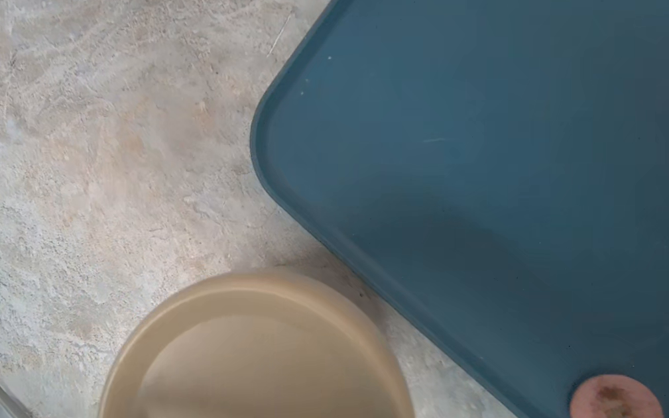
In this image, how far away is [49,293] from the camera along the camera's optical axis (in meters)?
0.22

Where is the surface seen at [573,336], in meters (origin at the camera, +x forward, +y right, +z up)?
(0.207, 0.097, -0.051)

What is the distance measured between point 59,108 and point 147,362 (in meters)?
0.19

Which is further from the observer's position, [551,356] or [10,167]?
[10,167]

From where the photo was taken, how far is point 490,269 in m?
0.21

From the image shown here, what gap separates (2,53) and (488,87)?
0.27m

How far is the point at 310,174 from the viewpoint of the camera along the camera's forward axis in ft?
0.71

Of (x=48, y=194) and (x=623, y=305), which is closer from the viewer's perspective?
(x=623, y=305)

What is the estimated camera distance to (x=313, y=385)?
0.349 ft

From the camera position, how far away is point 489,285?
0.689ft

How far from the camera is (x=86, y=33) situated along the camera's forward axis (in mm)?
235

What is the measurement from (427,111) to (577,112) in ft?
0.20

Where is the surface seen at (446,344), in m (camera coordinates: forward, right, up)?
(0.209, 0.047, -0.057)

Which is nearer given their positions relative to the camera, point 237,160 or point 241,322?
point 241,322

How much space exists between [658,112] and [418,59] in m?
0.10

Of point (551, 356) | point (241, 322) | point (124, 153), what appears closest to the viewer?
point (241, 322)

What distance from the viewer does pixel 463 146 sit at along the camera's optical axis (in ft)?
0.71

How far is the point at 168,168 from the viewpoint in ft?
0.74

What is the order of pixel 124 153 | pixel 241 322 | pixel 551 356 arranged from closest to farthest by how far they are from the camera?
pixel 241 322
pixel 551 356
pixel 124 153

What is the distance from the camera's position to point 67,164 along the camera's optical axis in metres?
0.23

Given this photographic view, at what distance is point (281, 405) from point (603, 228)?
16.4 centimetres

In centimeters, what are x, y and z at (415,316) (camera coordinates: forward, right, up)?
(21.0, 3.4, -4.6)

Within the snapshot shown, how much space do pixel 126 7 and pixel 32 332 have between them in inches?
6.99
